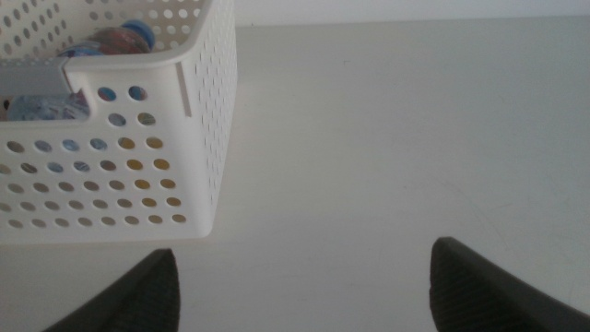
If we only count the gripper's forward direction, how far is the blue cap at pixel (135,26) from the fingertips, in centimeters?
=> 32.6 cm
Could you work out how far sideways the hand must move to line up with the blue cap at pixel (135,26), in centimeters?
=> 15.7 cm left
